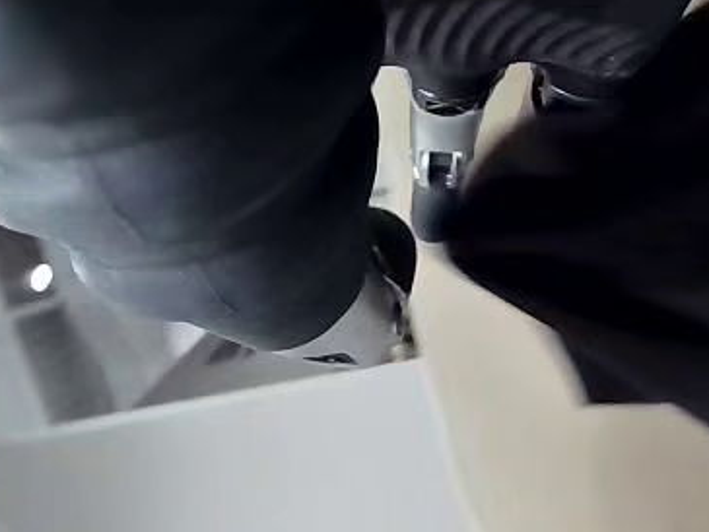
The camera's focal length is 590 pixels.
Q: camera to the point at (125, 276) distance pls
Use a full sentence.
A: The depth of the point at (125, 276) is 7.2 cm.
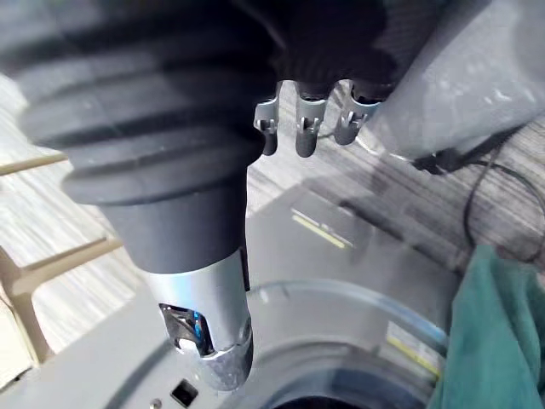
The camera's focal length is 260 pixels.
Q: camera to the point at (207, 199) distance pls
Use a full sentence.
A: The depth of the point at (207, 199) is 6.0 cm.
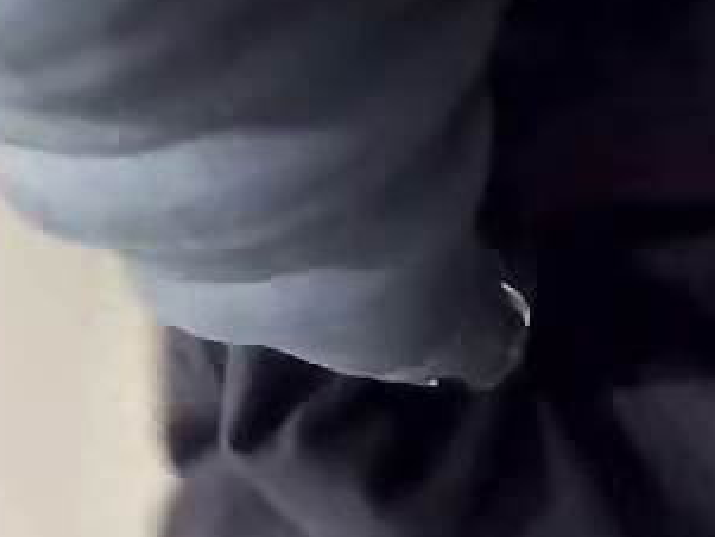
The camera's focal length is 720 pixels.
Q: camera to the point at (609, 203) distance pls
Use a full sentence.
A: The depth of the point at (609, 203) is 11.3 cm.
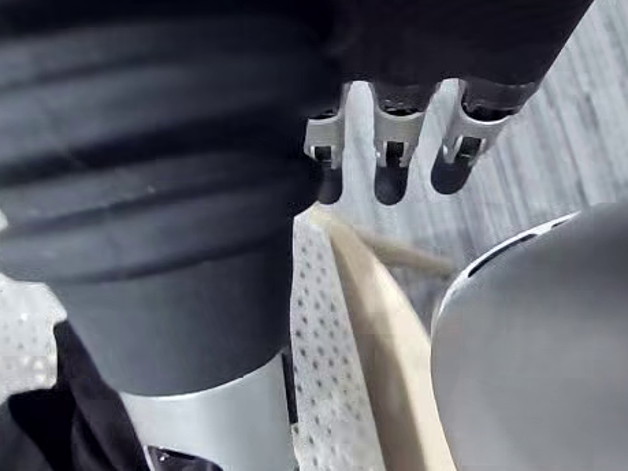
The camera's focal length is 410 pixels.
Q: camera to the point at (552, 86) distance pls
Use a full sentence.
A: The depth of the point at (552, 86) is 59.1 cm.
